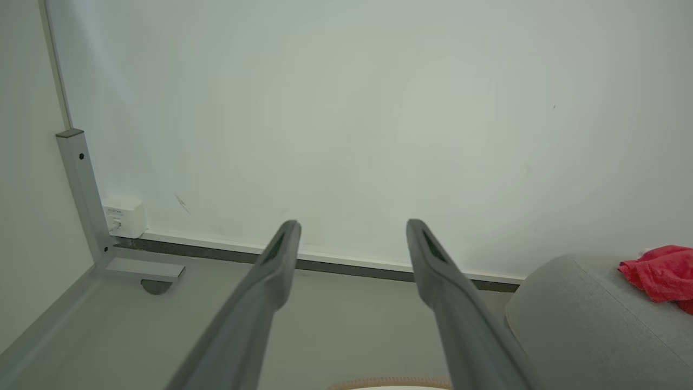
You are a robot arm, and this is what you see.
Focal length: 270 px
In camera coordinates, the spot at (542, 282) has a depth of 57.7 centimeters.
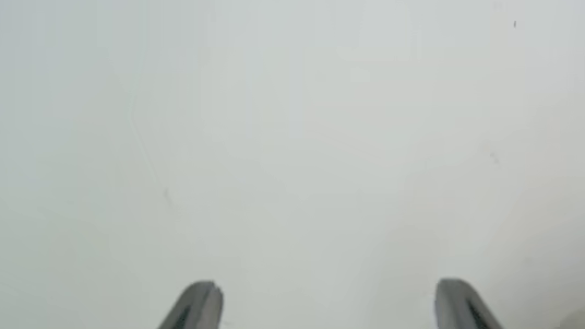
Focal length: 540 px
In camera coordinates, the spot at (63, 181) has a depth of 54.7 centimeters.
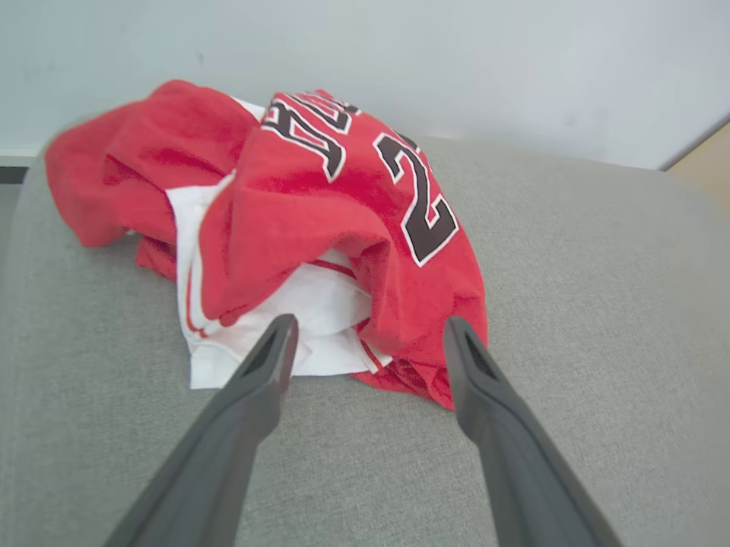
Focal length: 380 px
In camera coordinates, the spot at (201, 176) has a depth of 17.8 centimeters.
